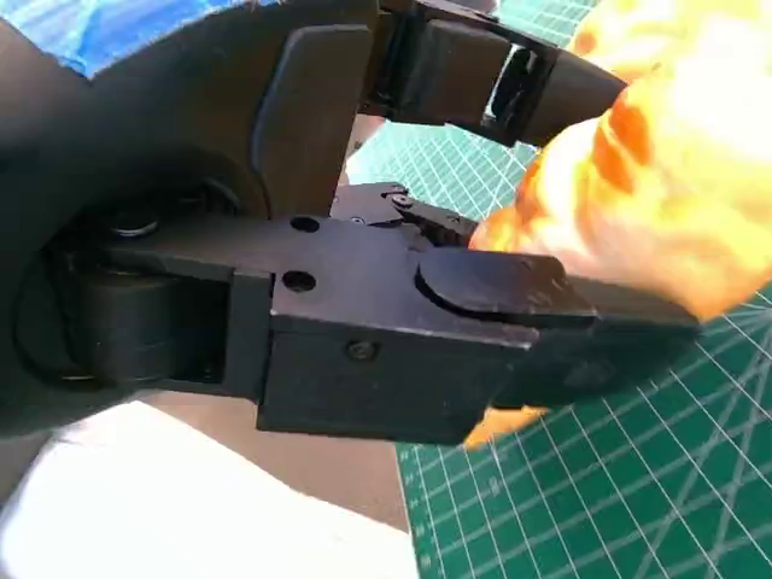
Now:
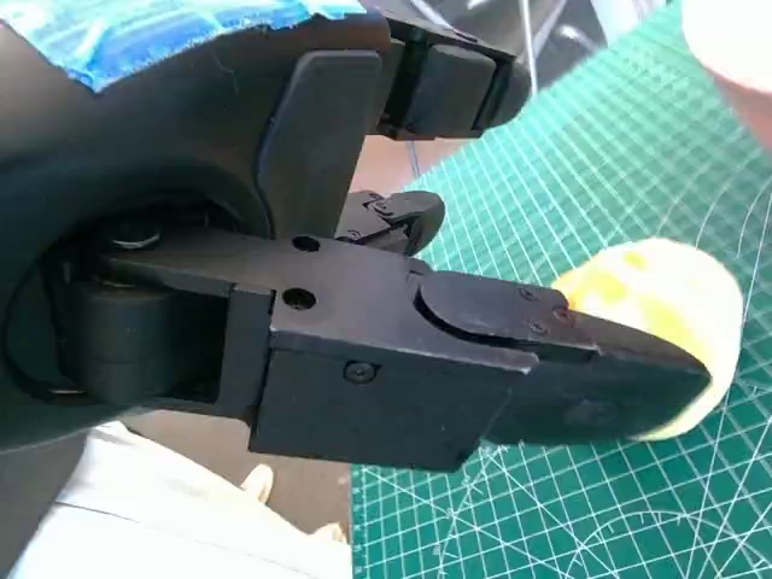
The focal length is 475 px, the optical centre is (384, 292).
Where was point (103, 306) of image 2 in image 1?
on the gripper
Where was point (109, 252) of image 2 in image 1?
on the gripper
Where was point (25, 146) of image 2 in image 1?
on the gripper
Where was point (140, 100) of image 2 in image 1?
on the gripper
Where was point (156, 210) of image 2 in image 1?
on the gripper
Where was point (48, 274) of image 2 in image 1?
on the gripper
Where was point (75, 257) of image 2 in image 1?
on the gripper
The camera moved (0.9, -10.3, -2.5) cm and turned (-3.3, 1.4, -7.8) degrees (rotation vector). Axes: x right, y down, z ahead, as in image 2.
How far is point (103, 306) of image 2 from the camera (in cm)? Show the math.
Match in image 1: it moves with the camera, so can't triangulate
Depth by eye ≈ 5.3 cm
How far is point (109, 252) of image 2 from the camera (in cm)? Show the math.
Match in image 1: it moves with the camera, so can't triangulate
Depth by eye ≈ 5.3 cm
